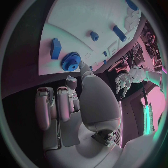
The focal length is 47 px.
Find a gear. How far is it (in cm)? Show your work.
Position in the image: (71, 61)
Opposite edges: (63, 69), (79, 54)
Apparent span = sqrt((79 - 63)^2 + (69 - 54)^2) = 22 px
Actual span ≈ 5.5 cm
Depth = focal length * actual span / apparent span = 47 * 5.5 / 22 = 11.8 cm
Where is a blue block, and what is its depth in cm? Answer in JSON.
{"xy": [55, 47], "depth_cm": 5.2}
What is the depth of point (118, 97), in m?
2.276
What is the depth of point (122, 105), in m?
1.791
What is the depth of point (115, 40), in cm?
13.5
